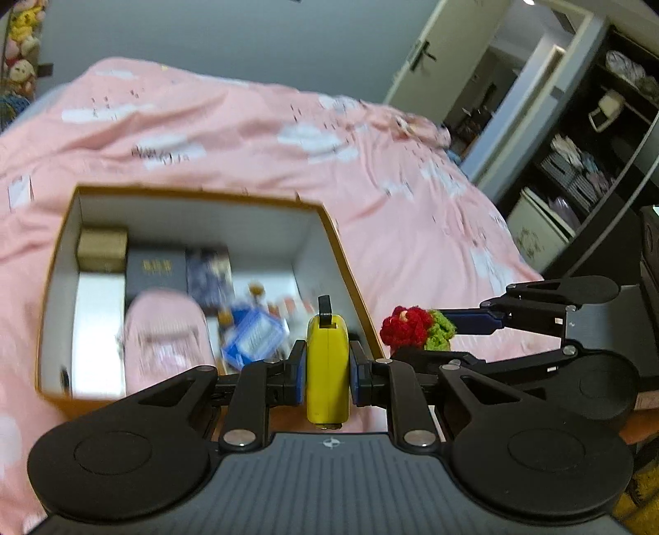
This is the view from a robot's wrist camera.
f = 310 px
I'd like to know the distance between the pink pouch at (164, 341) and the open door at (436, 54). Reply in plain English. The direct distance between the pink pouch at (164, 341) and the open door at (436, 54) works out to 222.9 cm.
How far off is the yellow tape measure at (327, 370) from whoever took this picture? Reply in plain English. From the viewpoint of this photo, the yellow tape measure at (327, 370) is 12.6 cm away.
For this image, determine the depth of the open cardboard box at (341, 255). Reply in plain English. The open cardboard box at (341, 255) lies at roughly 32.8 cm from the camera.
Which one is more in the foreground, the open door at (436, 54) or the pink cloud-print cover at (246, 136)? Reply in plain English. Between the open door at (436, 54) and the pink cloud-print cover at (246, 136), the one that comes first in depth is the pink cloud-print cover.
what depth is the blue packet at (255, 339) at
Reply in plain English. From where the picture was taken, the blue packet at (255, 339) is about 25.9 cm away.
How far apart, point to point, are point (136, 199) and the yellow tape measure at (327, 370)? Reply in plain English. Between point (136, 199) and the yellow tape measure at (327, 370), the distance is 26.5 cm.
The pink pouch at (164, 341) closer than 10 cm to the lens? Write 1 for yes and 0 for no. 0
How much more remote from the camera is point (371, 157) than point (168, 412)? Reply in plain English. Depth-wise, point (371, 157) exceeds point (168, 412) by 73.0 cm.
